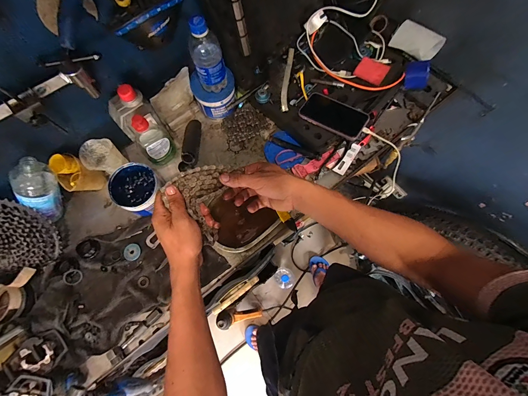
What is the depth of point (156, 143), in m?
0.585
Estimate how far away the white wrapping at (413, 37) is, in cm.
65.9
